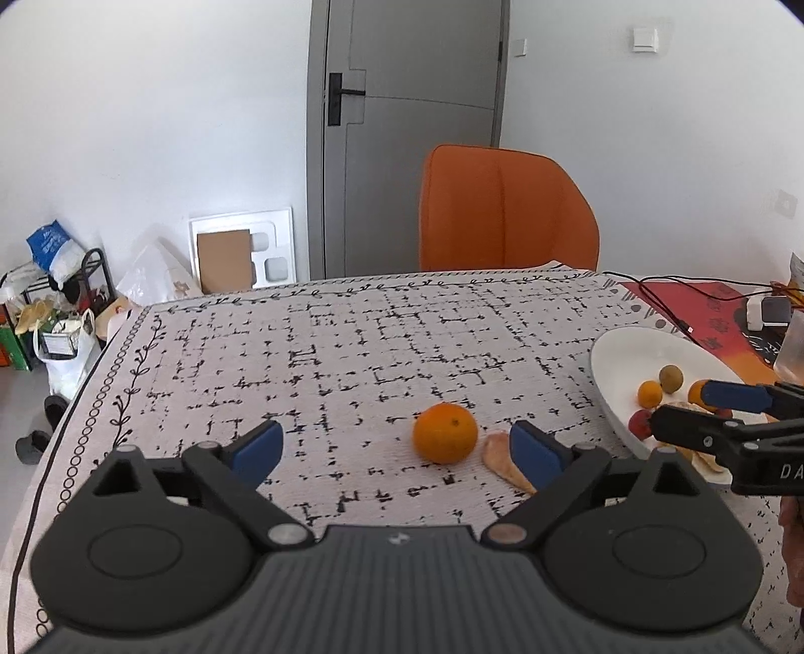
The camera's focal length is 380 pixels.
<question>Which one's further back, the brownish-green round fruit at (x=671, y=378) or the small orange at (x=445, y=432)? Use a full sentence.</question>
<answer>In terms of distance to the camera, between the brownish-green round fruit at (x=671, y=378) and the small orange at (x=445, y=432) the larger belongs to the brownish-green round fruit.</answer>
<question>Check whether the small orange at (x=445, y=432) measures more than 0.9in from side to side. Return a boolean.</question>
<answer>true</answer>
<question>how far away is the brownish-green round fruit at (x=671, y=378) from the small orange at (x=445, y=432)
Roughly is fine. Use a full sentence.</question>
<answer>The brownish-green round fruit at (x=671, y=378) lies at a distance from the small orange at (x=445, y=432) of about 10in.</answer>
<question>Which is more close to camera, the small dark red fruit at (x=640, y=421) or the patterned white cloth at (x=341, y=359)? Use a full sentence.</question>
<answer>Checking the small dark red fruit at (x=640, y=421) against the patterned white cloth at (x=341, y=359), the one with less depth is the small dark red fruit.</answer>
